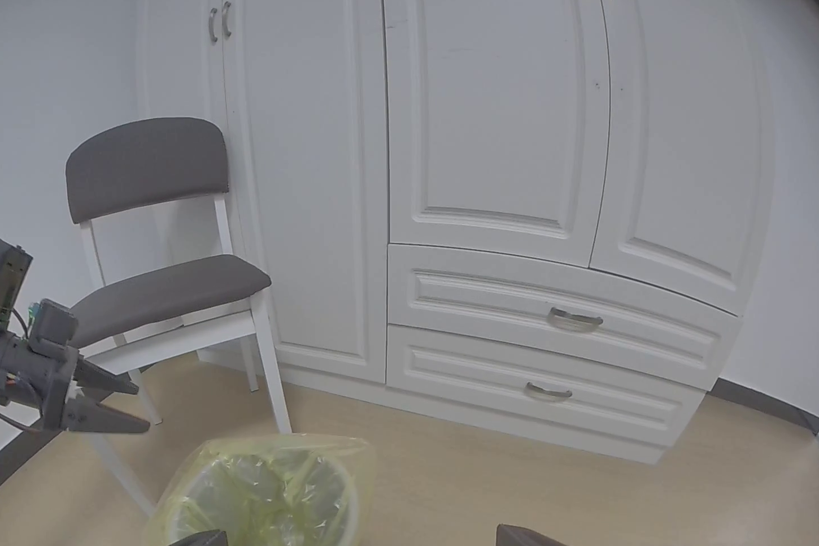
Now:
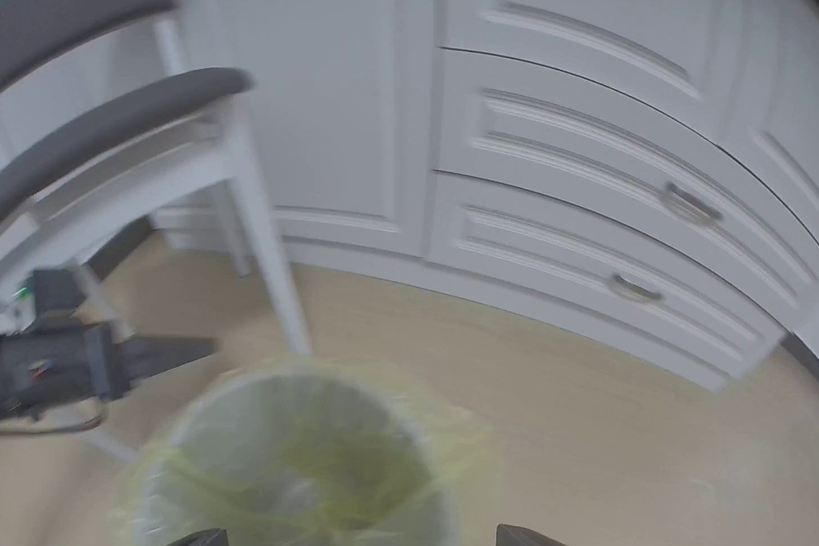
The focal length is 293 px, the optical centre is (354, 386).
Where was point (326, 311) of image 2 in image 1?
[313, 421]
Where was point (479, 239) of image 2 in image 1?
[423, 369]
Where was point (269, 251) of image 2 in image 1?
[272, 375]
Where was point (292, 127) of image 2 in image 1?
[297, 289]
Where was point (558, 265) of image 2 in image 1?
[483, 384]
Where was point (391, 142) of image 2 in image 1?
[359, 304]
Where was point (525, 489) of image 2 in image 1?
out of view
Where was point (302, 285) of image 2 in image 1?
[297, 401]
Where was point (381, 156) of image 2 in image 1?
[353, 313]
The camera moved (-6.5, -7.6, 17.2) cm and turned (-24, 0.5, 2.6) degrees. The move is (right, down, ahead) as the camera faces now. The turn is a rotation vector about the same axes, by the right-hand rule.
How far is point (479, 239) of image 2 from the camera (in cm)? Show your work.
Match in image 1: (423, 369)
Lens distortion: too large to triangulate
Depth: about 46.3 cm
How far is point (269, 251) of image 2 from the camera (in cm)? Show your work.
Match in image 1: (272, 375)
Lens distortion: too large to triangulate
Depth: about 29.5 cm
